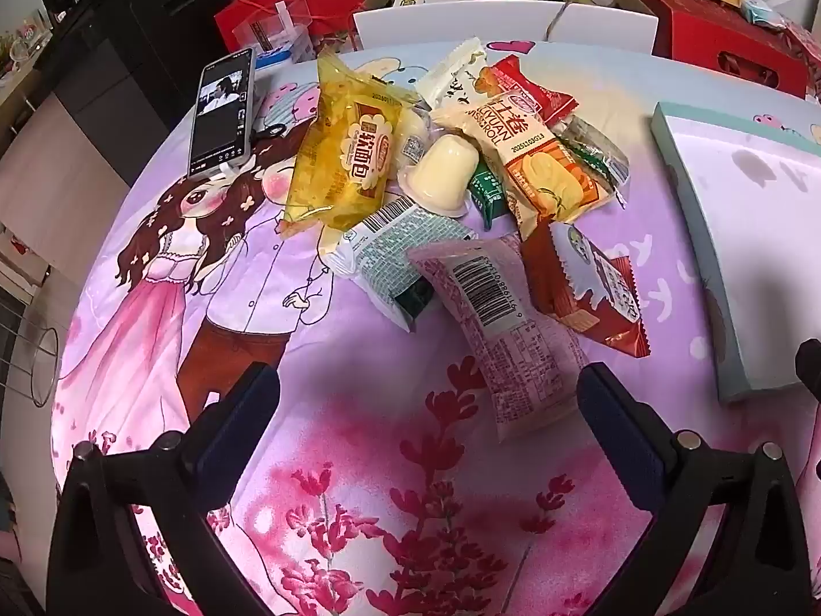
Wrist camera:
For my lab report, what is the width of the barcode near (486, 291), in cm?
1.8cm

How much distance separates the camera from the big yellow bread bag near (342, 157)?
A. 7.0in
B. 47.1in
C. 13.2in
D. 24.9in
A

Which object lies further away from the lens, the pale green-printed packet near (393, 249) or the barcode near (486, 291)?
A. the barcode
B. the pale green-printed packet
B

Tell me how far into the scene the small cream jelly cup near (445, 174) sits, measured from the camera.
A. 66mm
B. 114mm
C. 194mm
C

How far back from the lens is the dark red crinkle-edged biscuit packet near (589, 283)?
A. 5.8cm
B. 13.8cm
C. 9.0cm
B

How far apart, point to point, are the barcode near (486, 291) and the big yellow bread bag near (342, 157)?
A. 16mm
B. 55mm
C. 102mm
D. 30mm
C

